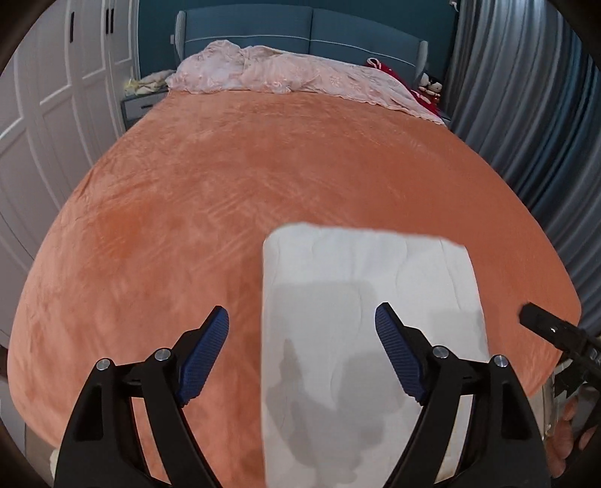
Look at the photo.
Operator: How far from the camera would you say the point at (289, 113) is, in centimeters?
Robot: Around 78.2cm
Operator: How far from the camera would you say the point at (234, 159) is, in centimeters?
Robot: Around 52.6cm
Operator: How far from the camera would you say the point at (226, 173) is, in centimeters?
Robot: Around 48.5cm
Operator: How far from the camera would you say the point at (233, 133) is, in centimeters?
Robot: Around 62.8cm
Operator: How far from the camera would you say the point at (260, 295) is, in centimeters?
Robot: Around 31.3cm
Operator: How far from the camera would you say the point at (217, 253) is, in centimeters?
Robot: Around 34.8cm
